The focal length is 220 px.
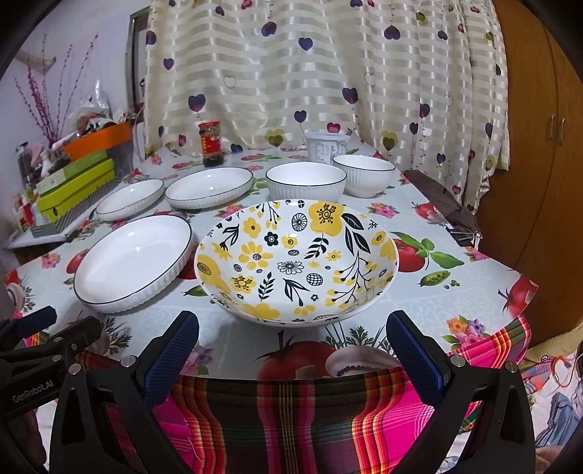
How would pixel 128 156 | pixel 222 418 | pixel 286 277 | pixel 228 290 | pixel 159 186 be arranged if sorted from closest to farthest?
pixel 222 418, pixel 228 290, pixel 286 277, pixel 159 186, pixel 128 156

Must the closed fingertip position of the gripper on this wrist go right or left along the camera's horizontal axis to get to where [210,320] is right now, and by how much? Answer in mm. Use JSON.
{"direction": "left", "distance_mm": 73}

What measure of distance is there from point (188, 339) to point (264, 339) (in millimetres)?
92

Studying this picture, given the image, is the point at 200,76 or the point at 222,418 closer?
the point at 222,418

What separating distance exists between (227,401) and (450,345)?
18.8 centimetres

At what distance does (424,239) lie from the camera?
0.926 ft

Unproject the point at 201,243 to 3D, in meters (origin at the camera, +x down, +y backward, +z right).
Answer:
(-0.004, -0.197, -0.083)

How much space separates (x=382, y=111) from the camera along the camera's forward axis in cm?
63.8

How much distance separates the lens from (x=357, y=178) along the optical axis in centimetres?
35.3

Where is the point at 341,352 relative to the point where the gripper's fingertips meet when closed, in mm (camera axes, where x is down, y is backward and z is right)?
(44, -27, 38)

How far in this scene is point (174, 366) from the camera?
75mm

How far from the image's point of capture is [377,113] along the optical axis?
23.77 inches

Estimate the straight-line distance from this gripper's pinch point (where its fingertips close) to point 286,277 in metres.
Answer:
0.09

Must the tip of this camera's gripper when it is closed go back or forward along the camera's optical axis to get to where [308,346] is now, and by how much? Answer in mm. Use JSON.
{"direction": "forward", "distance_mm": 36}

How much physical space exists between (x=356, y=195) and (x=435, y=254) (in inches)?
7.43

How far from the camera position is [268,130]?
70.6cm

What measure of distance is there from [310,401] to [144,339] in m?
0.15

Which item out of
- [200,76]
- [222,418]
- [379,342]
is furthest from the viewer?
[200,76]

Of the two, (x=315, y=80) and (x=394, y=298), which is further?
(x=315, y=80)

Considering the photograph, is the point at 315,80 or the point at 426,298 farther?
the point at 315,80

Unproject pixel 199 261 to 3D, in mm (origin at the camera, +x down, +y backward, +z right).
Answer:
(12, -180, -77)

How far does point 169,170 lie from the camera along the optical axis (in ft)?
2.06

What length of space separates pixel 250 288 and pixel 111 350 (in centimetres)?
15.5

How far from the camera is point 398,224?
318 mm

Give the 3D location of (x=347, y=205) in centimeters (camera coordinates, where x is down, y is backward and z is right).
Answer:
(-7.2, -36.9, 9.6)

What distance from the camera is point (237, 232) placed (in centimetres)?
23.9

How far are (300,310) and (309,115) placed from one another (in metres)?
0.71
